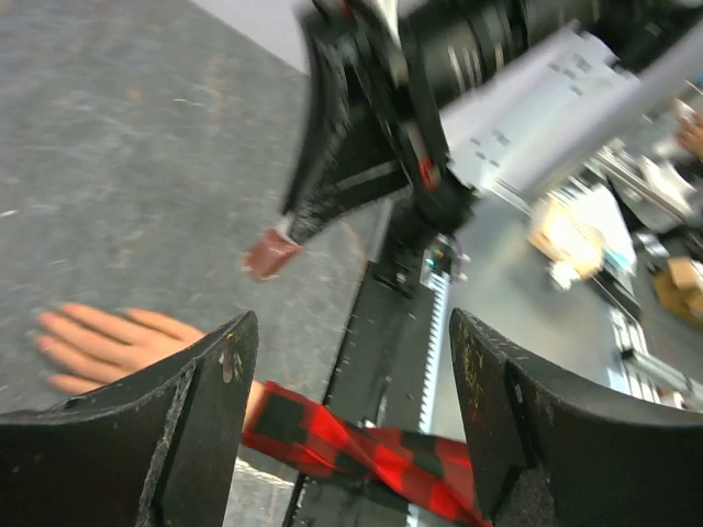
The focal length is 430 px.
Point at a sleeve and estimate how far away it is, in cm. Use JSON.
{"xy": [363, 450], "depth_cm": 39.5}
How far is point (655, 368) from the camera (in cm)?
75.7
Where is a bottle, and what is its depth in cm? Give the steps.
Location: (269, 254)
Edge pixels: (249, 274), (286, 237)
Apparent span = √((286 − 249)² + (274 − 237)²) = 52 px
Actual span ≈ 3.3 cm
Depth = focal length × actual span ÷ apparent span = 430 × 3.3 ÷ 52 = 27.3 cm
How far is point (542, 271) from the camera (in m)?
0.785
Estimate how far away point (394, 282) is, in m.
0.583
